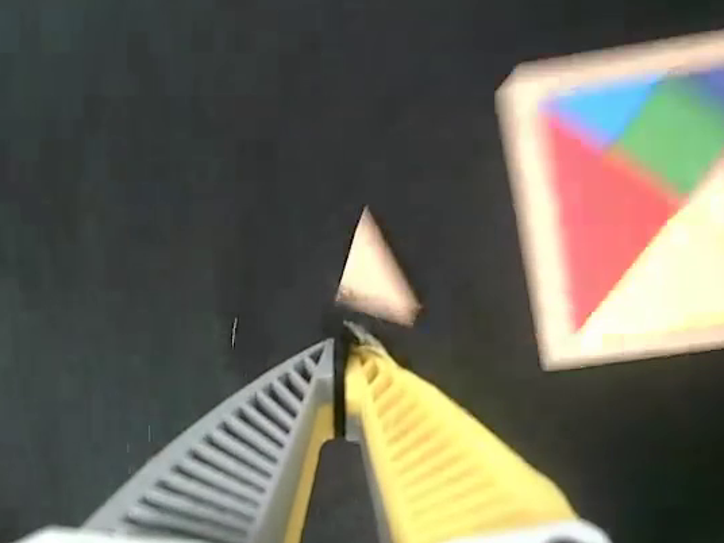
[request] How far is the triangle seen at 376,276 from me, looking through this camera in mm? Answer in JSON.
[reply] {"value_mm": 251}
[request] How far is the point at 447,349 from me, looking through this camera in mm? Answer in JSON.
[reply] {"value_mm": 255}
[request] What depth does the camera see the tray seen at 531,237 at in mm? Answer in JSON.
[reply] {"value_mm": 243}
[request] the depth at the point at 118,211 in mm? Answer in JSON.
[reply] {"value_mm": 262}
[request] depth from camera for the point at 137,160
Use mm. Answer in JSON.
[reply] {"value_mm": 258}
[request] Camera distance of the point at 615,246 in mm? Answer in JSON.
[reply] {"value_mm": 240}
